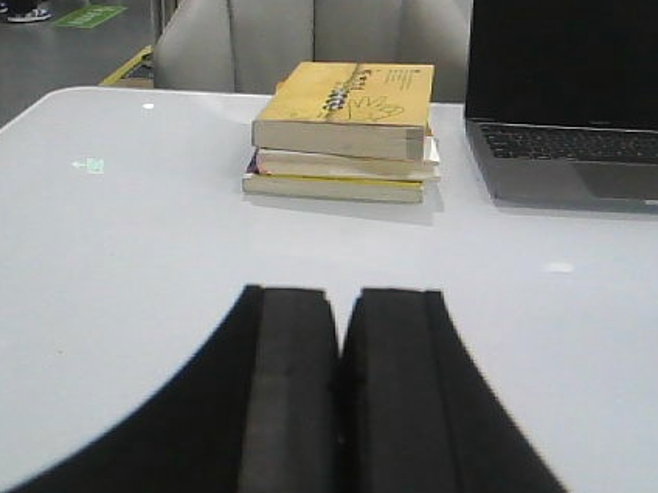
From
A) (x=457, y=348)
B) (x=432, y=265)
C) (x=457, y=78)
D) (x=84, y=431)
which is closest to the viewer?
(x=457, y=348)

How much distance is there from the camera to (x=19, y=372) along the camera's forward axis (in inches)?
16.67

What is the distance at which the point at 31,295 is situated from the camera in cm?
49.3

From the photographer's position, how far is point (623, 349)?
18.22 inches

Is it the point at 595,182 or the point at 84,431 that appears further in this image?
the point at 595,182

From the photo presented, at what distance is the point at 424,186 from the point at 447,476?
1.980 feet

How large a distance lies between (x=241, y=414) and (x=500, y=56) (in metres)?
0.770

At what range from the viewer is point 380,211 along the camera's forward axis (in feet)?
2.046

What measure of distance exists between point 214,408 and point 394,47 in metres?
1.101

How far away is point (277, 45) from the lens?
3.749ft

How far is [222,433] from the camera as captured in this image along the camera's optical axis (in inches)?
3.26

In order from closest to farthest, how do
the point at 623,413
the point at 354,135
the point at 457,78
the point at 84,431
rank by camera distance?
the point at 84,431 → the point at 623,413 → the point at 354,135 → the point at 457,78

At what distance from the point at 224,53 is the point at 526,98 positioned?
1.606 ft

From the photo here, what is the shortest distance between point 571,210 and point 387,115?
175 mm

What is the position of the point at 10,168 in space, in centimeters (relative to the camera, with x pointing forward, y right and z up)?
(67.2, -27.9, 6.9)

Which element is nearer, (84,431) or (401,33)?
(84,431)

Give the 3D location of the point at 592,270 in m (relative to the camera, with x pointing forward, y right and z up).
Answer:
(0.546, 0.188, -0.017)

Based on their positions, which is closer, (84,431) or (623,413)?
(84,431)

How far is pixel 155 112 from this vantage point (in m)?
0.829

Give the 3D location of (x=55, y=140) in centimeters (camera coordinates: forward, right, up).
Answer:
(73.9, -26.6, 10.3)

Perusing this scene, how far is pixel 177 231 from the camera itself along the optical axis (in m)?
0.576

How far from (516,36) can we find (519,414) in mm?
504

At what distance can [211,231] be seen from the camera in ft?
1.897
